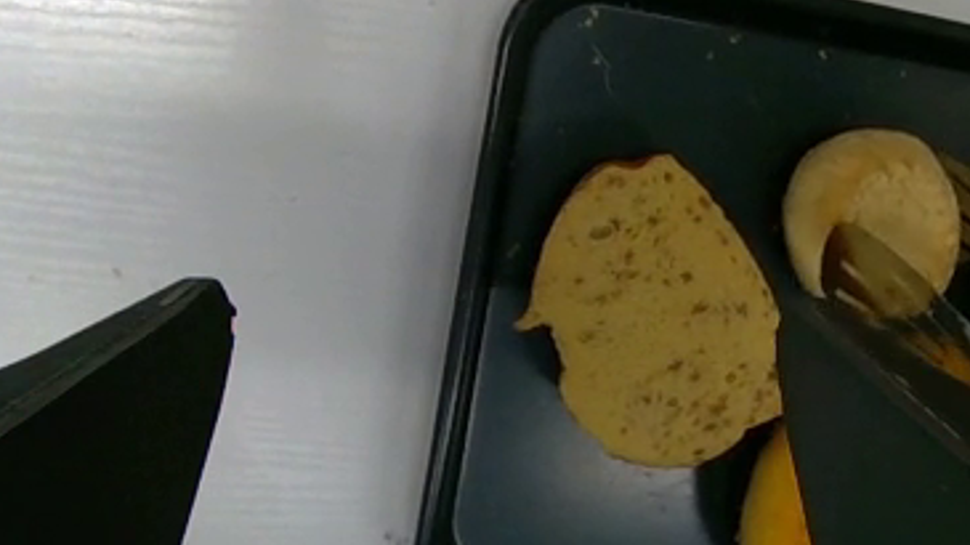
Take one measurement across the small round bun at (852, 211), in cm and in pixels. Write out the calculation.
Actual size ≈ 5.9 cm
Opposite edges: (782, 213), (957, 210)
Size in the image = √((957 − 782)² + (213 − 210)²) = 175 px
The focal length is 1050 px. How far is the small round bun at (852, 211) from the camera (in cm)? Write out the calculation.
Depth = focal length × actual size ÷ size in the image = 1050 × 5.9 ÷ 175 = 35.4 cm
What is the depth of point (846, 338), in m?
0.124
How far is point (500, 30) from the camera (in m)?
0.346
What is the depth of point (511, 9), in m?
0.346
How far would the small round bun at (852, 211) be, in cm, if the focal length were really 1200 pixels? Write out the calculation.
Depth = focal length × actual size ÷ size in the image = 1200 × 5.9 ÷ 175 = 40.5 cm
